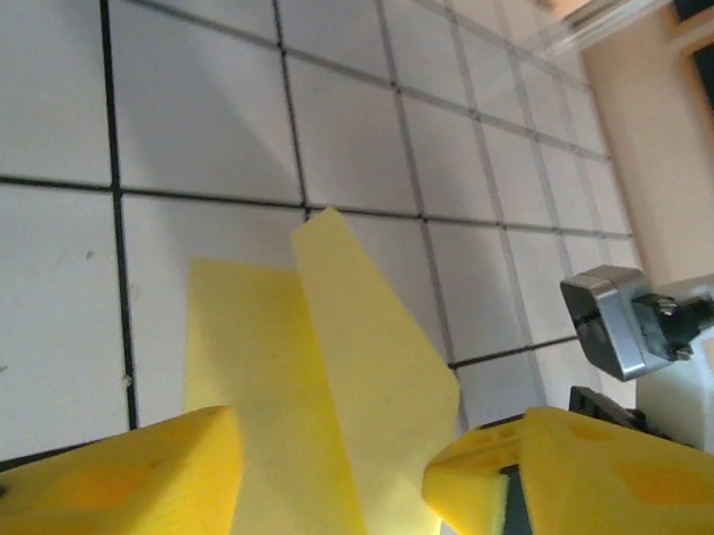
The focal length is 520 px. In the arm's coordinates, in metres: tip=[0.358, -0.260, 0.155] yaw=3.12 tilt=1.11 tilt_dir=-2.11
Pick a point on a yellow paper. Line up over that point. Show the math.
Yellow paper: pixel (393, 388)
Spot straight below the gripper: (99, 455)
Error right in the image: about 0.094 m
Error up in the image: about 0.028 m
Image right, in the arm's axes = (cos(yaw), sin(yaw)) = (cos(3.12), sin(3.12)) = (-1.000, 0.022)
Image up, in the arm's axes = (-sin(yaw), cos(yaw)) = (-0.022, -1.000)
Move = error right * image right + error up * image up = 0.094 * (-1.000, 0.022) + 0.028 * (-0.022, -1.000) = (-0.095, -0.026) m
New position = tip + move = (0.358, -0.260) + (-0.095, -0.026) = (0.263, -0.286) m
Length of the move = sqrt((-0.095)^2 + (-0.026)^2) = 0.098 m
Lined up before moving (within 0.02 m)? 0.098 >= 0.02, so no
